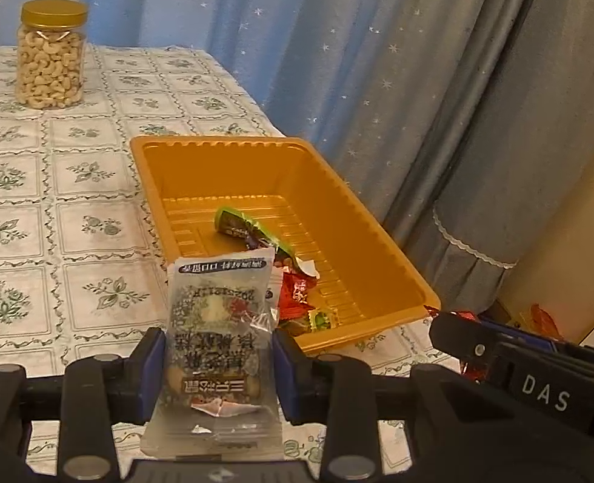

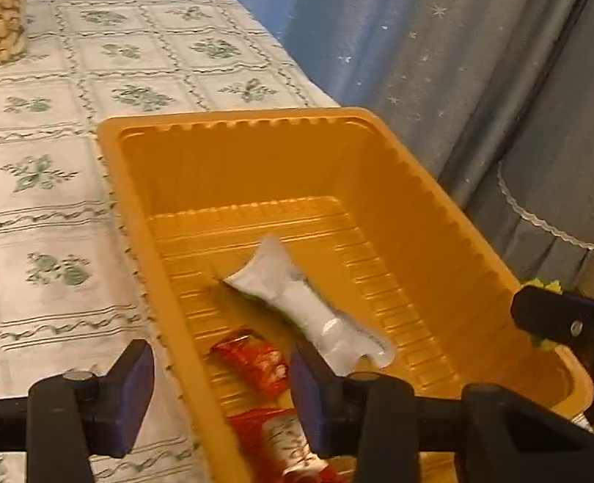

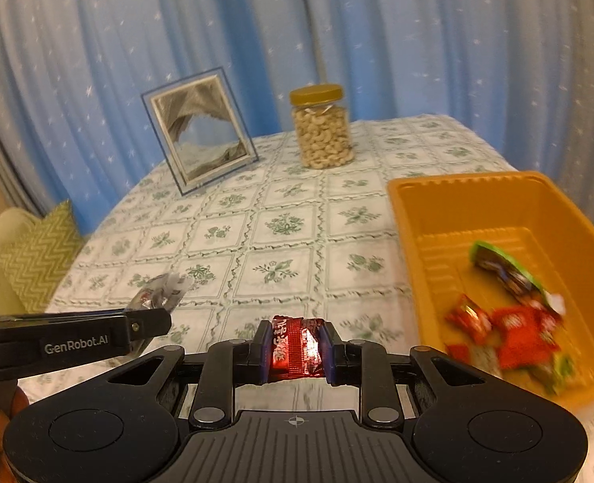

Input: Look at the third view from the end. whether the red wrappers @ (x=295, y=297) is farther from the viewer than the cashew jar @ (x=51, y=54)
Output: No.
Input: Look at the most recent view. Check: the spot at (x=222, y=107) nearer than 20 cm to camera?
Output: No.
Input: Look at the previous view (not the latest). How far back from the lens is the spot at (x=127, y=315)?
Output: ~30.3 cm.
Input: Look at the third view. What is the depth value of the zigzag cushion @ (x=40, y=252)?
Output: ~74.1 cm.
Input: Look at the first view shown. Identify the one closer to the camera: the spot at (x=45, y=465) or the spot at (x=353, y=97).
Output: The spot at (x=45, y=465).
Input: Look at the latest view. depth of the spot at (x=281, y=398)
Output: ~21.2 cm.
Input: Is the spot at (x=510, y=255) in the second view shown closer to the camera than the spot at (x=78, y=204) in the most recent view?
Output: No.
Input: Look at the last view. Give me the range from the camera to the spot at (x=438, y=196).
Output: ~30.4 cm.
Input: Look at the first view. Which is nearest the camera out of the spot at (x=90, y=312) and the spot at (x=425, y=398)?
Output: The spot at (x=425, y=398).
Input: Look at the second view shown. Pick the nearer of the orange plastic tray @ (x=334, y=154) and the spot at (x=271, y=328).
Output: The spot at (x=271, y=328).
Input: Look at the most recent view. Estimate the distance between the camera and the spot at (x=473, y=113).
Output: ~73.6 cm.
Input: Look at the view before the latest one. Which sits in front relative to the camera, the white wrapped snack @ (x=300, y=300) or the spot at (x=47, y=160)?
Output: The white wrapped snack @ (x=300, y=300).
